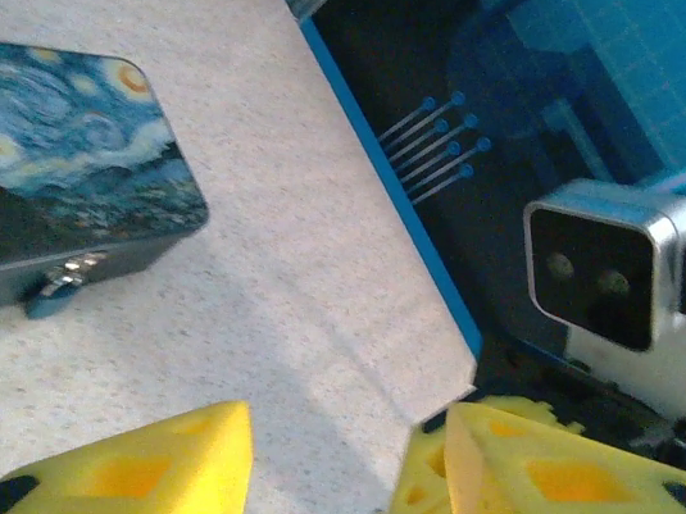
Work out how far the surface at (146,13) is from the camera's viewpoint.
48.7cm.
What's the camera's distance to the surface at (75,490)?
6.3cm.
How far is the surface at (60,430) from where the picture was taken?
27.8cm.
